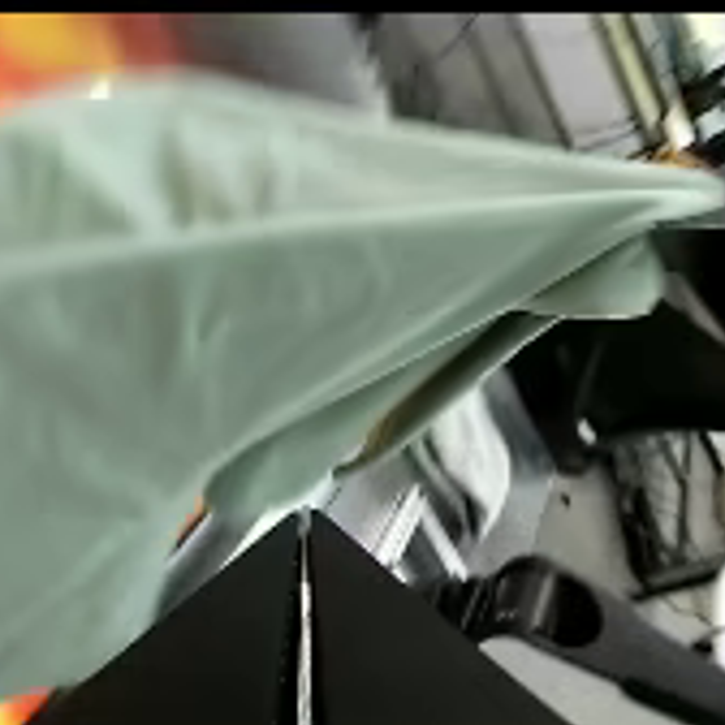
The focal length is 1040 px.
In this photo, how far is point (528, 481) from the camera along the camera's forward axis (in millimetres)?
1142

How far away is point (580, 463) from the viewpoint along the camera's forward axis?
1996 millimetres

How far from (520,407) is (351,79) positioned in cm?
41.3

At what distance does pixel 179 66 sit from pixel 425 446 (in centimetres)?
39.7

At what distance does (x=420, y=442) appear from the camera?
94.8 centimetres

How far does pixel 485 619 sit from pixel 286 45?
0.560 metres

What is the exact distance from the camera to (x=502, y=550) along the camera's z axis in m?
1.024

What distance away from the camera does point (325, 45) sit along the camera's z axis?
103.4 cm

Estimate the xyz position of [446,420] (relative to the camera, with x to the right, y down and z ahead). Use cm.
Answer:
(7.7, 5.4, 96.4)

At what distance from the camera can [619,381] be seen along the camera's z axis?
77.72 inches

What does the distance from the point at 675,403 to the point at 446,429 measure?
1128 millimetres

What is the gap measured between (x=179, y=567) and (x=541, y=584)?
23.9 cm

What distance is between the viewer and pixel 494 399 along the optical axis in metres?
1.132

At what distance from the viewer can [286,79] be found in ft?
3.104

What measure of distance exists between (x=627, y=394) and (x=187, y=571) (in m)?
1.469

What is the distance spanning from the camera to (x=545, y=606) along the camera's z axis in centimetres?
68.0

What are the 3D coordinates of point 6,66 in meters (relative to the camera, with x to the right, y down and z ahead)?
(-0.219, -0.182, 0.631)

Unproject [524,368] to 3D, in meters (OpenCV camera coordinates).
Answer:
(0.319, 0.013, 2.072)
